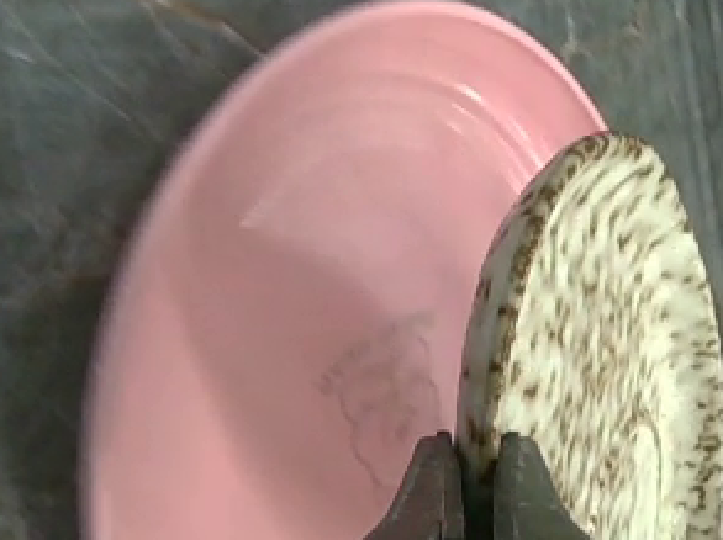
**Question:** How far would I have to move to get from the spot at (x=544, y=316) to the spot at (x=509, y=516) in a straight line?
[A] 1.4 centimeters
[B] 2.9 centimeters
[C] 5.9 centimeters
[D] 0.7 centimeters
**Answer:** C

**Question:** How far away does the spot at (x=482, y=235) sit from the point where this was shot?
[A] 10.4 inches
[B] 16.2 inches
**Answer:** A

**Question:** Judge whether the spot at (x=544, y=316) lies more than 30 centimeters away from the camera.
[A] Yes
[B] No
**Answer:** B

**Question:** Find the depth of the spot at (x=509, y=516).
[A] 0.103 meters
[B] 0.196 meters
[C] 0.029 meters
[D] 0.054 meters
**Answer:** A

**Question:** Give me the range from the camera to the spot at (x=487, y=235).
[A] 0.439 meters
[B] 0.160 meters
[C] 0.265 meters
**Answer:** C

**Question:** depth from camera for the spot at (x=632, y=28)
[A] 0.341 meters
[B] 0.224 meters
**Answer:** A

